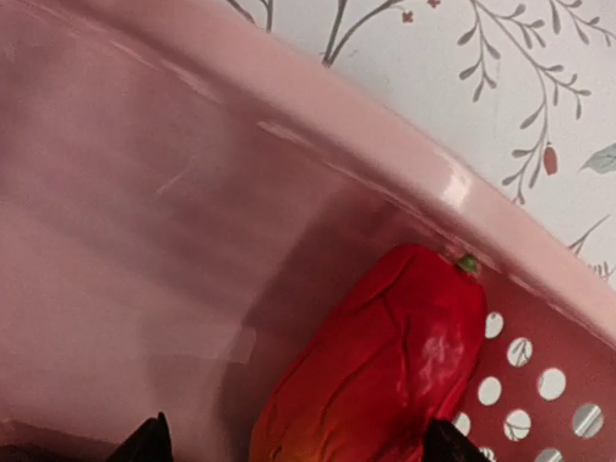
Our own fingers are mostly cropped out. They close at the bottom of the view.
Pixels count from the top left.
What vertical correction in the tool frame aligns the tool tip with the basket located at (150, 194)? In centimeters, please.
4.7 up
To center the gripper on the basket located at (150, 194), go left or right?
left
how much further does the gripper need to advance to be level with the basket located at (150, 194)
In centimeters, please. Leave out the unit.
4.6
